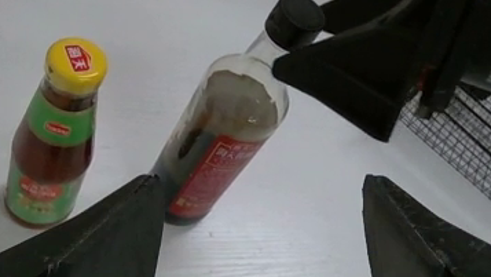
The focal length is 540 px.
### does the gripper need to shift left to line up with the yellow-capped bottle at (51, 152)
Yes

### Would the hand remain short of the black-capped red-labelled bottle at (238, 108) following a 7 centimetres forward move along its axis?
Yes

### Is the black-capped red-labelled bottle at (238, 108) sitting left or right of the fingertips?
Left

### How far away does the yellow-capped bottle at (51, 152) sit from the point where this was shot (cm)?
About 33.8 centimetres

